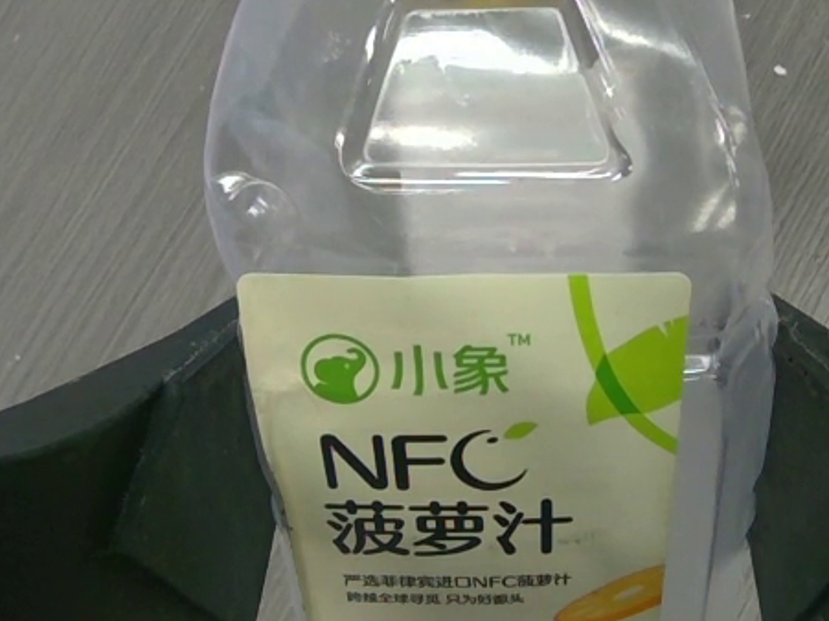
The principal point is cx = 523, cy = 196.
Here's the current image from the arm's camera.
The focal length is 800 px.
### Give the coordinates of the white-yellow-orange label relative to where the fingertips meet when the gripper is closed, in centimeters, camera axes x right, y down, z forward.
(-0.3, 0.4, -5.9)

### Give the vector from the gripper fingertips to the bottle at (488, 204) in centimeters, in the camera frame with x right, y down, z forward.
(-0.1, -1.7, -6.1)

